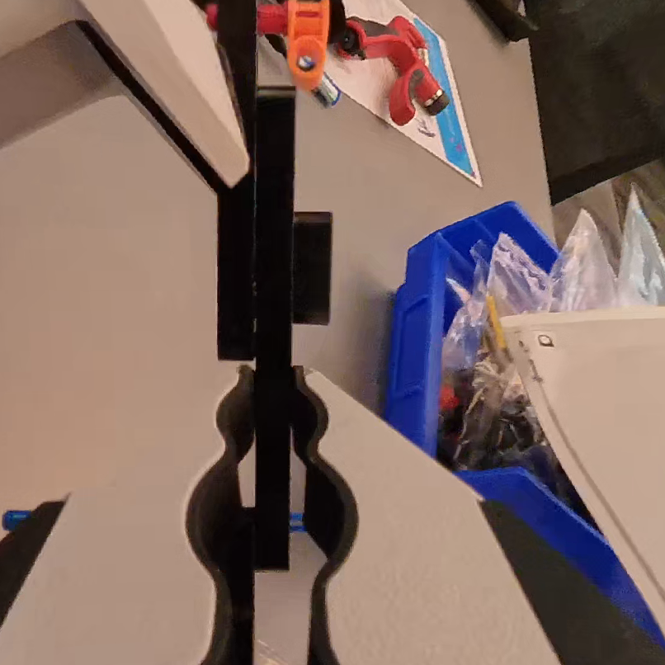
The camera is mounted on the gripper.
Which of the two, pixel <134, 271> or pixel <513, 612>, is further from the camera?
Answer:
pixel <134, 271>
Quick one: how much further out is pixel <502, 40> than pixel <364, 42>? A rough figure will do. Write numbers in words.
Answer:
forty-three centimetres
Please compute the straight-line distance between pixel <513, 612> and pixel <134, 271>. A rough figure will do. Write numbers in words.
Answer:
thirty centimetres
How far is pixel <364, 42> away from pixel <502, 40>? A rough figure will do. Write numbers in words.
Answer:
fifty centimetres
